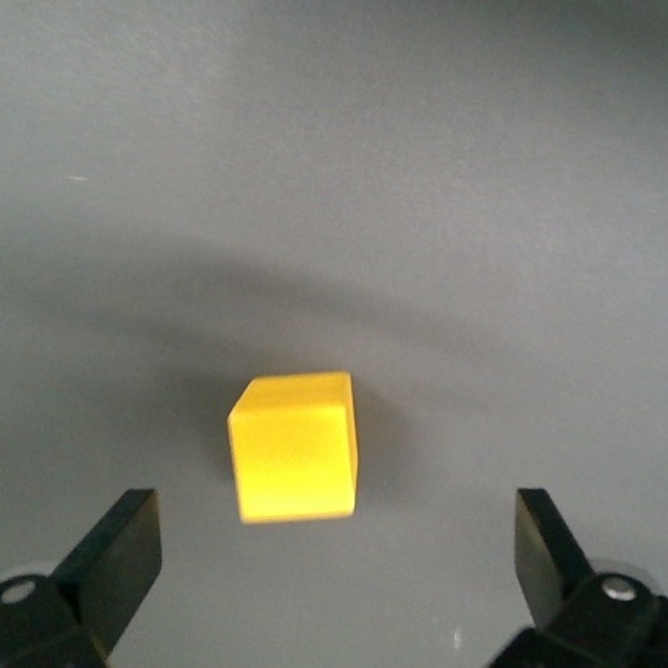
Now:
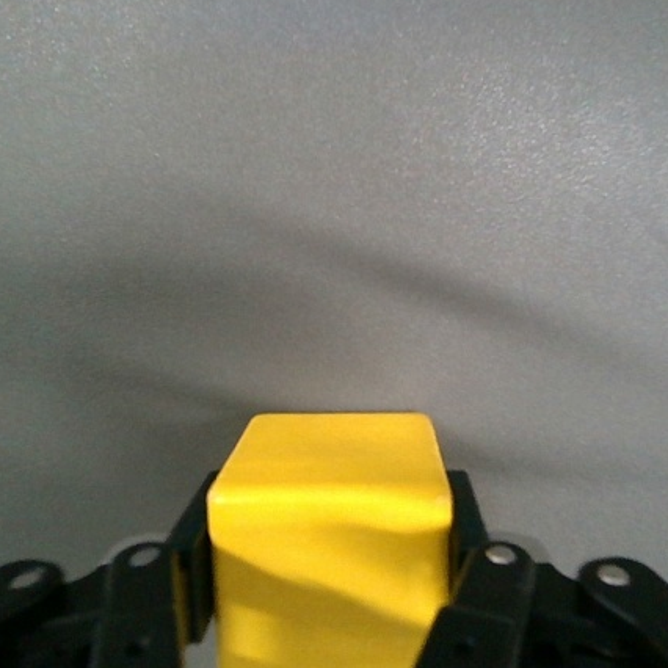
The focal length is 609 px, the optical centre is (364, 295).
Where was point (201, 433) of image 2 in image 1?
[232, 388]
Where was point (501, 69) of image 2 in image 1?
[391, 180]
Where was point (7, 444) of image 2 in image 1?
[125, 397]
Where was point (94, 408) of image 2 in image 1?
[173, 376]
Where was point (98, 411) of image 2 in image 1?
[175, 378]
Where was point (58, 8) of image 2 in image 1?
[146, 158]
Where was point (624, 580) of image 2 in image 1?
on the gripper
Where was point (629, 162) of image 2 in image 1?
[469, 229]
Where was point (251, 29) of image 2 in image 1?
[251, 165]
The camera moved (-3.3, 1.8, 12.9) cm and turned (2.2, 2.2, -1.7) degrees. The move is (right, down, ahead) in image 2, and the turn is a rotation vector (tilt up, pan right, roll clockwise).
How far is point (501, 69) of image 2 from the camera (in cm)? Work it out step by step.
In image 1: (391, 180)
Lens distortion: small
Without the rotation = (391, 180) rotated by (-2.2, -2.2, 1.7) degrees = (371, 205)
Parallax in y = 205 − 69 = 136 px
Pixels from centre = 205 − 295 = -90 px
Depth = (focal length × move down − pixels from centre × move ahead) / parallax = (609 × 1.8 − (-90) × 12.9) / 136 = (1096.2 − (-1161)) / 136 = 2257.2 / 136 = 16.6 cm
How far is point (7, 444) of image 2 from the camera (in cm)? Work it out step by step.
In image 1: (125, 397)
Lens distortion: small
Without the rotation = (125, 397) rotated by (-2.2, -2.2, 1.7) degrees = (92, 415)
Parallax in x = 92 − 7 = 85 px
Pixels from centre = 92 − 364 = -272 px
Depth = (focal length × move right − pixels from centre × move ahead) / parallax = (609 × (-3.3) − (-272) × 12.9) / 85 = (-2009.7 − (-3508.8)) / 85 = 1499.1 / 85 = 17.6 cm
